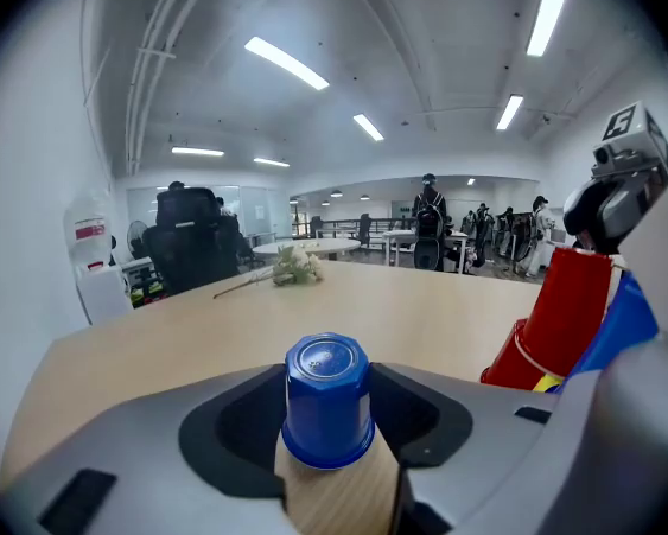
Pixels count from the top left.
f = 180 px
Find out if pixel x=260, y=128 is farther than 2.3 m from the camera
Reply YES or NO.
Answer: YES
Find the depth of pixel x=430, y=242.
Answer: Roughly 2.19 m from the viewpoint.
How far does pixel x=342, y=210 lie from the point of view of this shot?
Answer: It's about 5.98 m away.
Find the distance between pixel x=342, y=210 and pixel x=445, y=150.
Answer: Somewhere around 3.59 m.
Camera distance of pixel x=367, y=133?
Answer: 4.32 m from the camera.
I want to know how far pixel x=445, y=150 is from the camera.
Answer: Its depth is about 3.88 m.
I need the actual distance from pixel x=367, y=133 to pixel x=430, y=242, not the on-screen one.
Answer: My estimate is 4.01 m.
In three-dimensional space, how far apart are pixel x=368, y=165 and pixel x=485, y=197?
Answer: Somewhere around 3.55 m.
